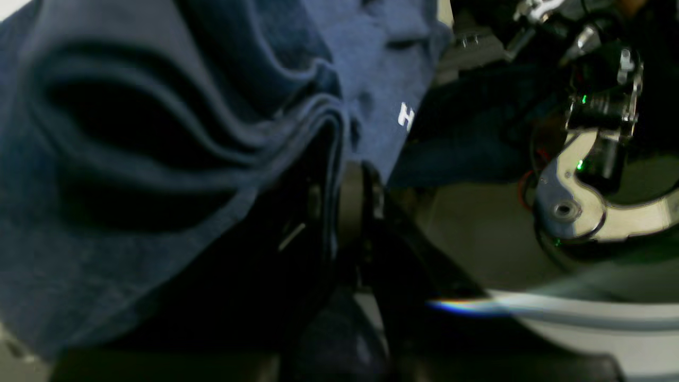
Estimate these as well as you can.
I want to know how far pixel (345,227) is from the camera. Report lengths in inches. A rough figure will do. 4
